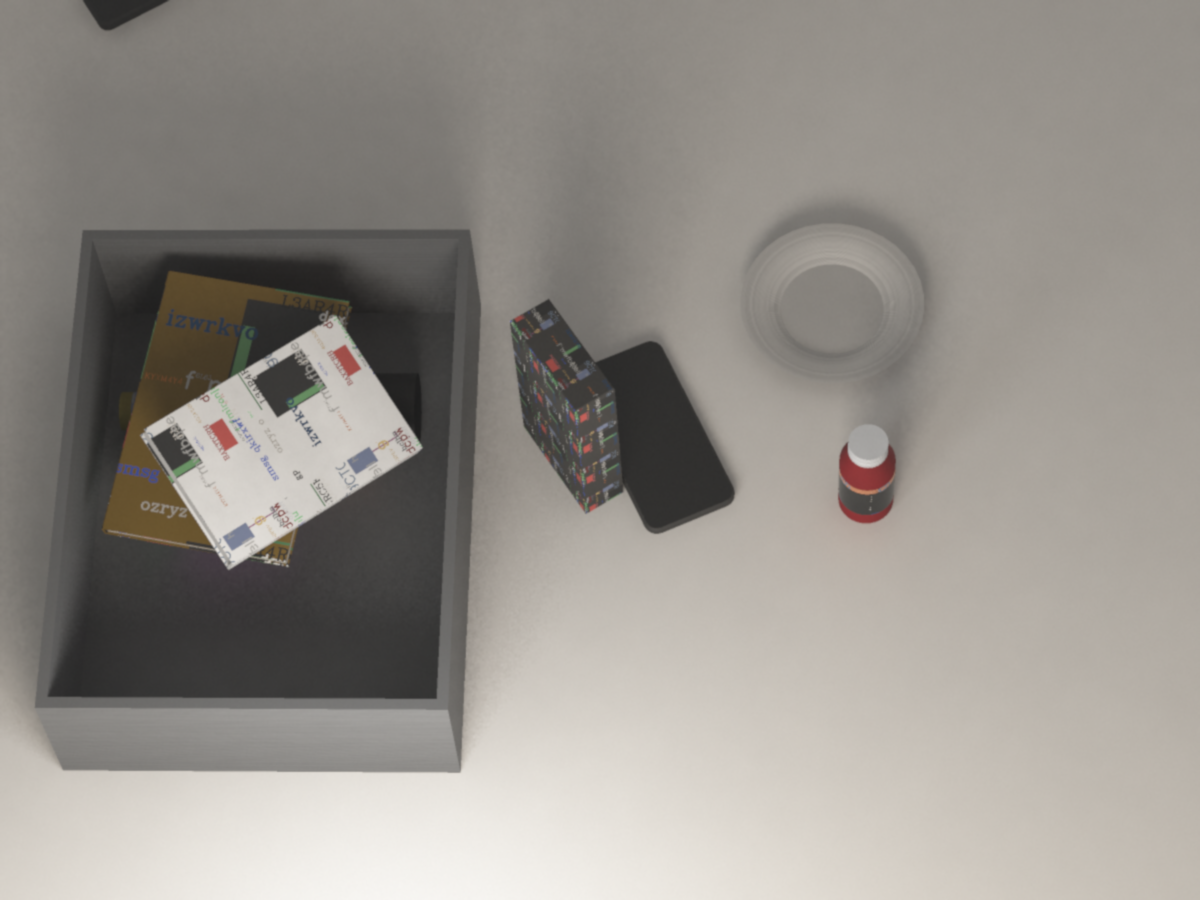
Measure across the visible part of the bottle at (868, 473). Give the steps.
True size: about 4.1 cm
Opposite edges: (839, 472), (894, 475)
Size in pixels = sqrt((894 - 839)^2 + (475 - 472)^2) = 55 px
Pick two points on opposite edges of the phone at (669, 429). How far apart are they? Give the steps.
True size: about 6.8 cm
Opposite edges: (620, 454), (697, 416)
Size in pixels = sqrt((697 - 620)^2 + (454 - 416)^2) = 86 px
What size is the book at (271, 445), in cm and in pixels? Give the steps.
True size: about 17.8 cm
Opposite edges: (184, 500), (378, 380)
Size in pixels = sqrt((378 - 184)^2 + (500 - 380)^2) = 228 px
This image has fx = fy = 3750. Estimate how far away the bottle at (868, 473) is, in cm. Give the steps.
Depth = focal length * true size / size in pixels = 3750 * 4.1 / 55 = 279.5 cm
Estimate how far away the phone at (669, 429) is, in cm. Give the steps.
Depth = focal length * true size / size in pixels = 3750 * 6.8 / 86 = 296.5 cm
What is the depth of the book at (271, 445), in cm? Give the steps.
Depth = focal length * true size / size in pixels = 3750 * 17.8 / 228 = 292.8 cm
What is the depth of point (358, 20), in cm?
311.2
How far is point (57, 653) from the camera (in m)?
2.751
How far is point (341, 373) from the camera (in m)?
2.832
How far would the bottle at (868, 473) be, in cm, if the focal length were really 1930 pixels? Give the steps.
Depth = focal length * true size / size in pixels = 1930 * 4.1 / 55 = 143.9 cm
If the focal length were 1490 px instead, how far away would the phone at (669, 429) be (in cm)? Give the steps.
Depth = focal length * true size / size in pixels = 1490 * 6.8 / 86 = 117.8 cm
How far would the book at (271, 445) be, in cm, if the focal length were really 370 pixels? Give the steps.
Depth = focal length * true size / size in pixels = 370 * 17.8 / 228 = 28.9 cm
